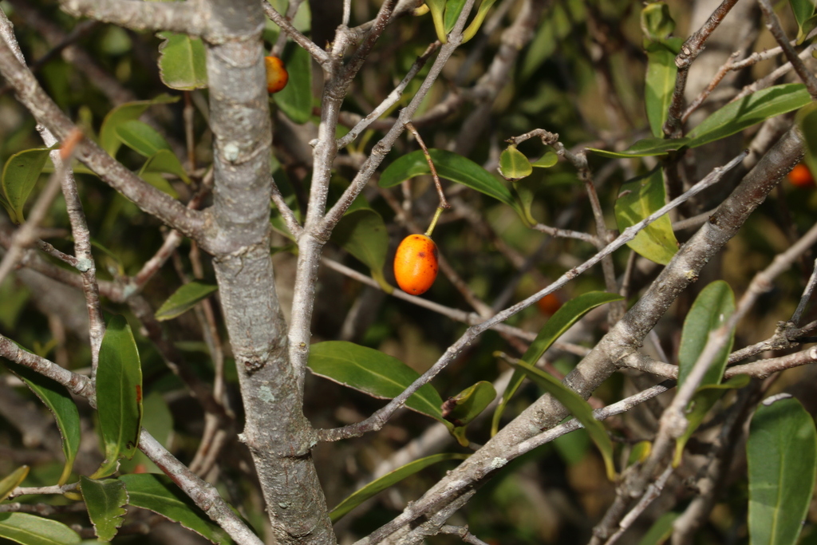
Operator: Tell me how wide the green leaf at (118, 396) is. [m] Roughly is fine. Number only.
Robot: 0.01
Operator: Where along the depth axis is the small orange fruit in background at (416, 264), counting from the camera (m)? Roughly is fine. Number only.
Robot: 0.25
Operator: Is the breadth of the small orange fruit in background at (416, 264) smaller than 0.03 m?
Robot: yes
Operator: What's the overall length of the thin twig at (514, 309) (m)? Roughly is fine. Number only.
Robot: 0.12
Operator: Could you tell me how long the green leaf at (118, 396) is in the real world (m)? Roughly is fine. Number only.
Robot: 0.04
